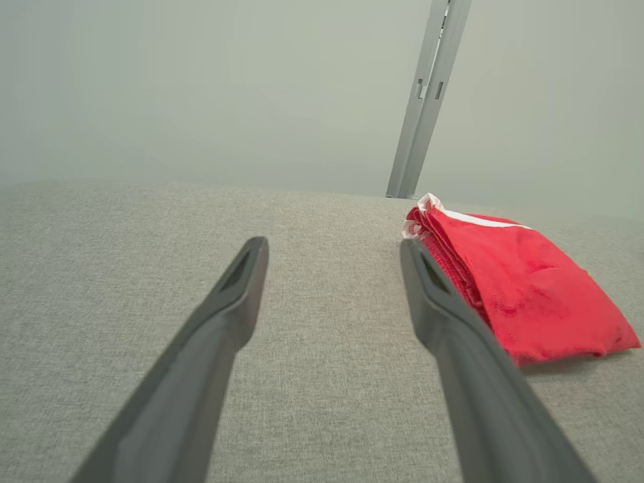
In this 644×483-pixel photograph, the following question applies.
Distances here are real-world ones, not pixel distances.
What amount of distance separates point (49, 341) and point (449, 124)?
29.88 inches

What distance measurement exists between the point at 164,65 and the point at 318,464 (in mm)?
693

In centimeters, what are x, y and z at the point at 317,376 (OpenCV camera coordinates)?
(-0.2, 8.6, 21.7)

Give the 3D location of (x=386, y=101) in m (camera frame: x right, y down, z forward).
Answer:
(0.136, -0.293, 0.677)

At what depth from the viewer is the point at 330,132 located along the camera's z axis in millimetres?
705

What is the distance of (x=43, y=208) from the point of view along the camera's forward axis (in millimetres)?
343

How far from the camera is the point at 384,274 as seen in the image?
307mm

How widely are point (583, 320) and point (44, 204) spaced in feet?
1.696

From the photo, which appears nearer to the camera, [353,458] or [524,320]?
[353,458]

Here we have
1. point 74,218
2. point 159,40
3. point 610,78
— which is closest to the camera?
point 74,218

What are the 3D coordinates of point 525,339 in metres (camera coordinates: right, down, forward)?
(0.134, 0.064, 0.217)

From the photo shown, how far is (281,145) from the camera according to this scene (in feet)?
2.338

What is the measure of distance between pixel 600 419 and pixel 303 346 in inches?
8.01

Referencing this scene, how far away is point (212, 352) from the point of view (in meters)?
0.069

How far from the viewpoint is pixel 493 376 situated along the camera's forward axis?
0.210ft

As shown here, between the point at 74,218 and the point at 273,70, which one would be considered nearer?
the point at 74,218

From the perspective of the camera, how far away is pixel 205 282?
272 mm

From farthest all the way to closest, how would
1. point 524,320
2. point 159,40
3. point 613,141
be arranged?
point 613,141, point 159,40, point 524,320

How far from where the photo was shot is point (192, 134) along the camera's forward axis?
2.251 feet

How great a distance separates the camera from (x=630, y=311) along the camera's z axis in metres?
0.312

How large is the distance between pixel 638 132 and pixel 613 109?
10.2 cm

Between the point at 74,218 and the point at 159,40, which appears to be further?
the point at 159,40

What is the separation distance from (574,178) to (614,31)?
324 mm
